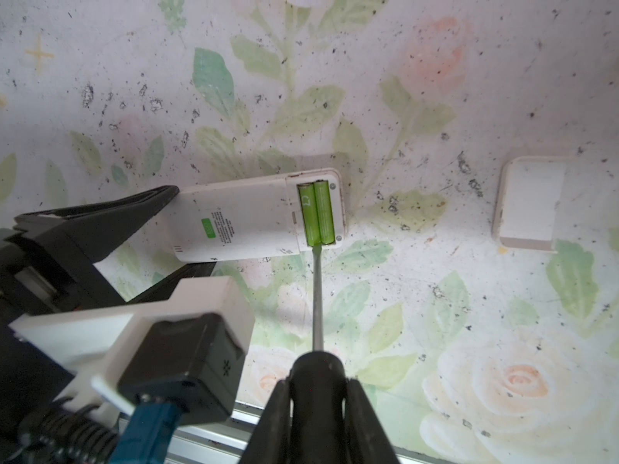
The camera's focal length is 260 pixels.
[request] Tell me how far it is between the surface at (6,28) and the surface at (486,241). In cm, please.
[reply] Around 43.9 centimetres
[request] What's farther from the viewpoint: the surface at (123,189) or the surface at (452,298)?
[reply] The surface at (123,189)
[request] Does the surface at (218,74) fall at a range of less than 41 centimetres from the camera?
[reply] Yes
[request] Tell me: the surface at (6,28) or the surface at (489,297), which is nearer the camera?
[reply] The surface at (489,297)
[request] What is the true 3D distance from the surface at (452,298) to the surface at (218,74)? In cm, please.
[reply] Around 24.0 centimetres
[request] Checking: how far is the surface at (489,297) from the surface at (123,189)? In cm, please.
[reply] Around 31.4 centimetres
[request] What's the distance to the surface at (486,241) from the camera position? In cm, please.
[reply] Around 17.8 centimetres
